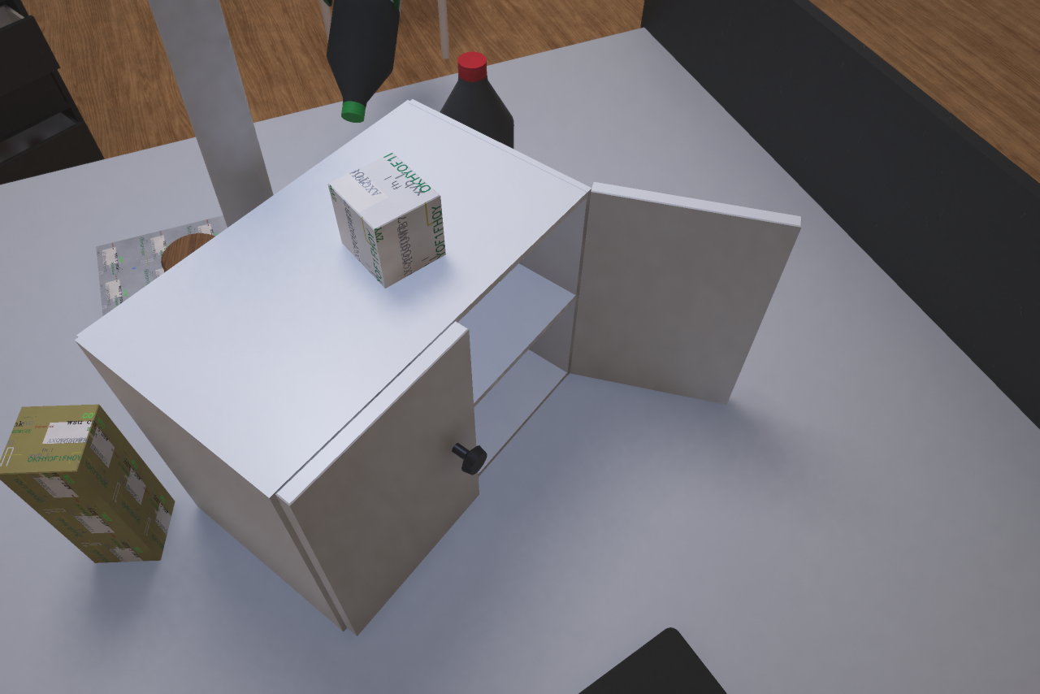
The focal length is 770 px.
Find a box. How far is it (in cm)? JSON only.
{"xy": [388, 219], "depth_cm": 58.0}
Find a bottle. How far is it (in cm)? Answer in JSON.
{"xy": [361, 50], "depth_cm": 98.5}
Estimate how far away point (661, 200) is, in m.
0.69
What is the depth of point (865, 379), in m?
0.94
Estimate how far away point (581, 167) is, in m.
1.17
